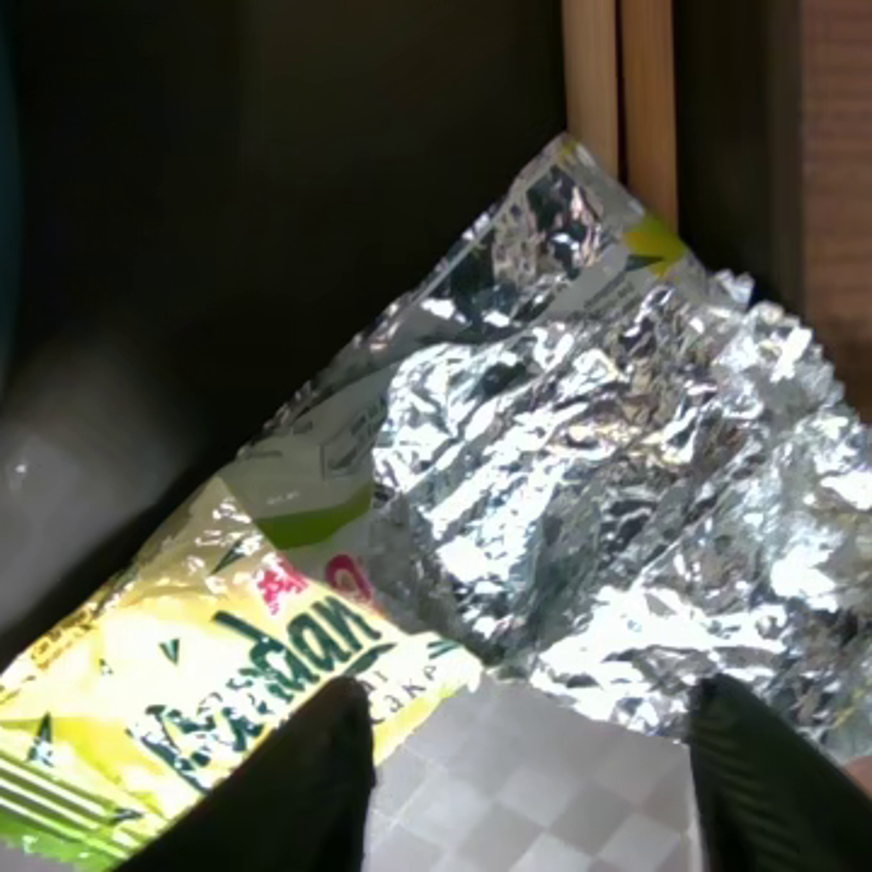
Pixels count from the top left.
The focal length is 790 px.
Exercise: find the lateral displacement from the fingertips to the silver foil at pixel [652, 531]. right by 1.8 cm
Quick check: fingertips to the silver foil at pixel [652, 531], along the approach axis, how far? ~2.2 cm
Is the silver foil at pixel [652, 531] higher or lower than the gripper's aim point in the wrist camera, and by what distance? up by 1.2 cm
